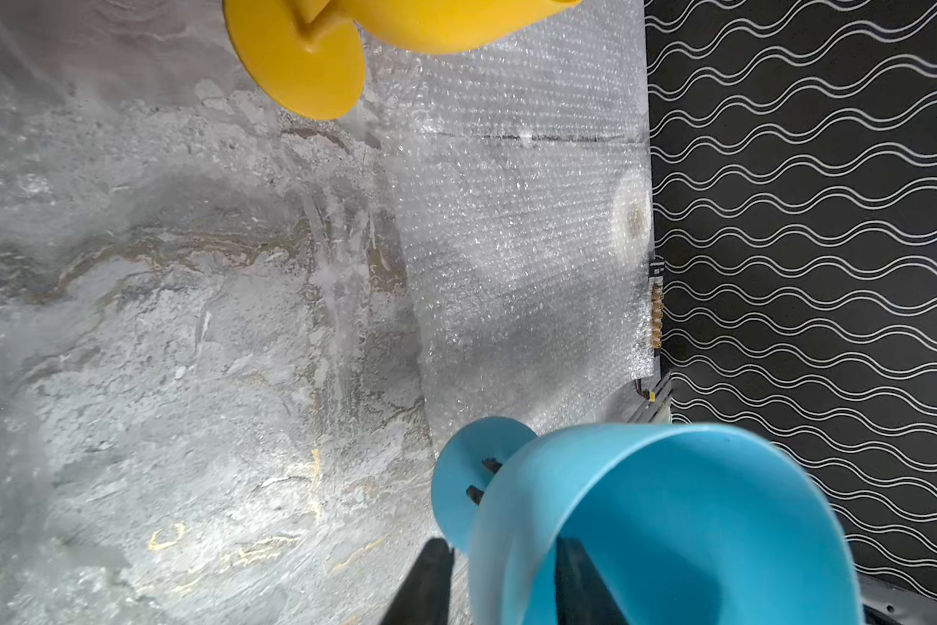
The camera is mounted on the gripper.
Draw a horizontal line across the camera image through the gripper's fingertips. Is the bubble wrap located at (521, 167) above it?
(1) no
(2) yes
2
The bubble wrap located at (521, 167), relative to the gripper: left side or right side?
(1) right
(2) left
1
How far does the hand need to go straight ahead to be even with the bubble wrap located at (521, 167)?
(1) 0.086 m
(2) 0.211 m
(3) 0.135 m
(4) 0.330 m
4
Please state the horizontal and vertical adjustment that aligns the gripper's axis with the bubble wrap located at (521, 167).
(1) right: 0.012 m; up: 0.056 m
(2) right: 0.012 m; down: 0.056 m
1
